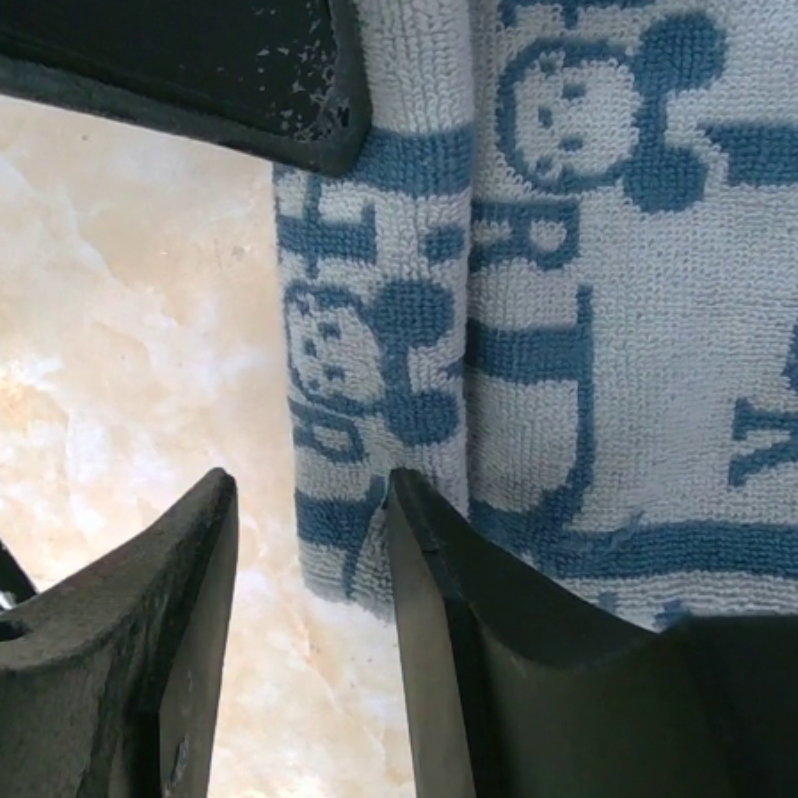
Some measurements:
**is the towel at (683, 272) more right than the gripper fingers
Write 1 for yes and 0 for no.**
1

**Along the approach axis only, how far from the fingertips to the towel?**
1.7 centimeters

